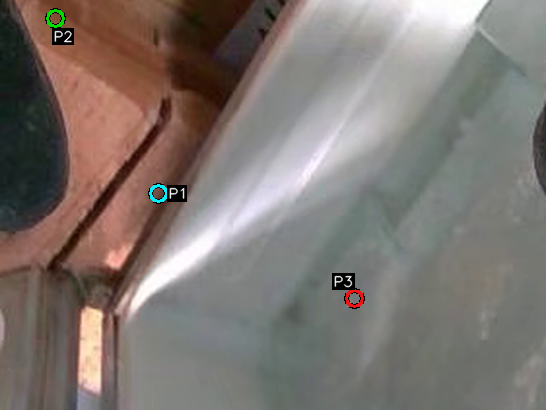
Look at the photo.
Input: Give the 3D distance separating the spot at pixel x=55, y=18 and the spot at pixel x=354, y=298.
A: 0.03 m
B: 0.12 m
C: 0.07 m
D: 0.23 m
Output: D
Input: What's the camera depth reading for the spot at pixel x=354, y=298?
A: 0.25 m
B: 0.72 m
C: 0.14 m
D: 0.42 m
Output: D
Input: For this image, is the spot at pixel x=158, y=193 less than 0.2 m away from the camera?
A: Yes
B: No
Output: B
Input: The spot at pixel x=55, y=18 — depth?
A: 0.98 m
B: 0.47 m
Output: B
